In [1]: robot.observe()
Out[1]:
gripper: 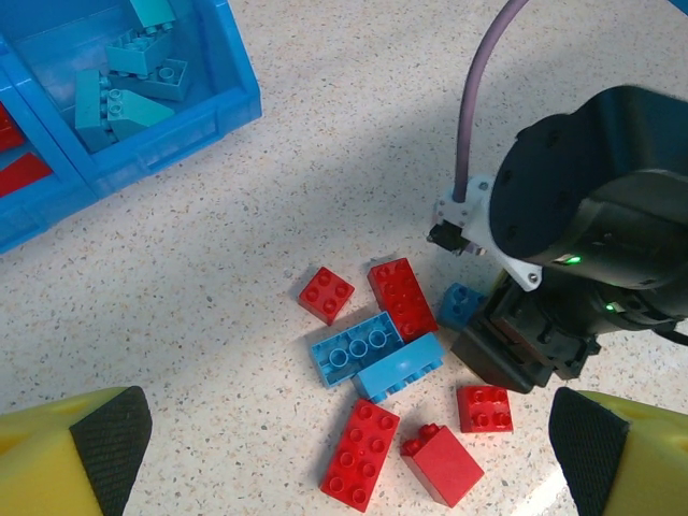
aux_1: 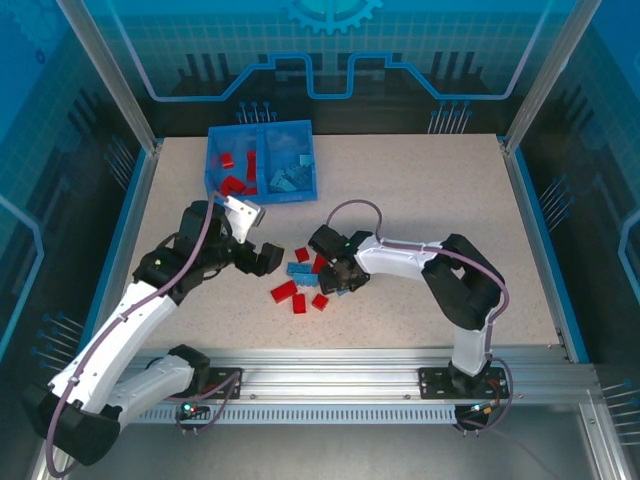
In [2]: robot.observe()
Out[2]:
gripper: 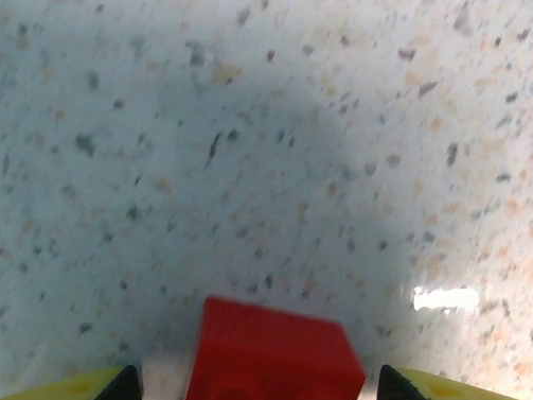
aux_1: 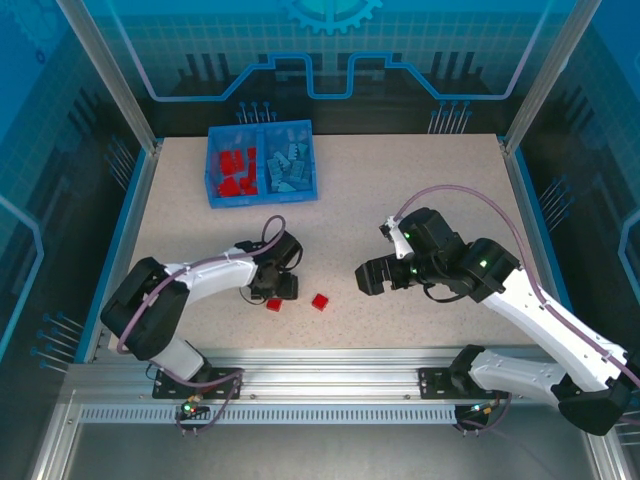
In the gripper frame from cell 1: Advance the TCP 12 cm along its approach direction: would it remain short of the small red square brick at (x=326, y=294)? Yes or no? yes
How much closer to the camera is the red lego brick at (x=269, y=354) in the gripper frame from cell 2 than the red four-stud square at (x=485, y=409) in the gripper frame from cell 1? 22.4 cm
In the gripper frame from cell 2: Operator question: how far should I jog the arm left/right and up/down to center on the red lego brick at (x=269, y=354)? 0.2 cm right and 2.0 cm up
